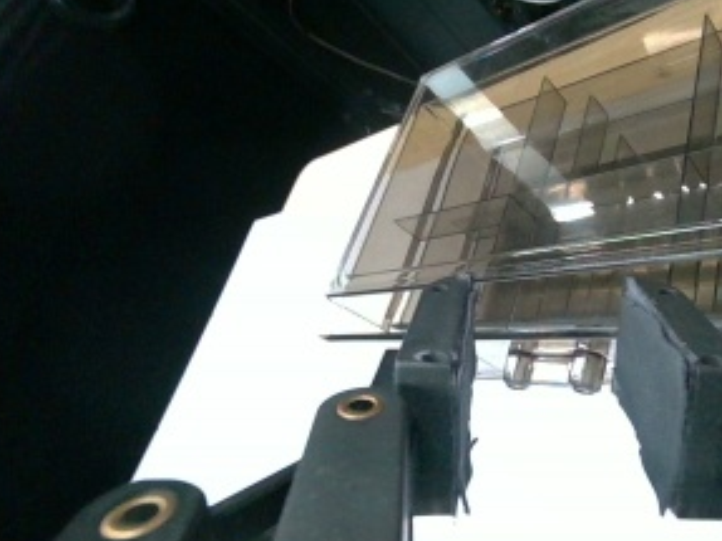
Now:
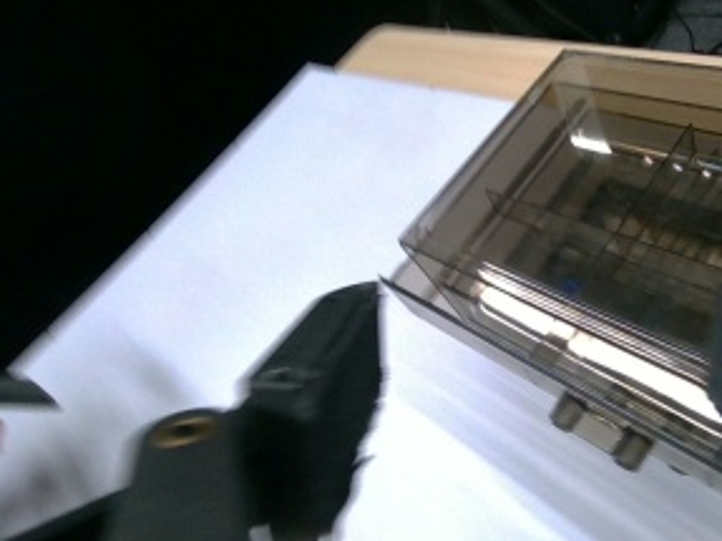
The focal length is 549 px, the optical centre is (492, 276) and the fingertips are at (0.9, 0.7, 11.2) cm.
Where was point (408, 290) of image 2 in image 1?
[349, 334]
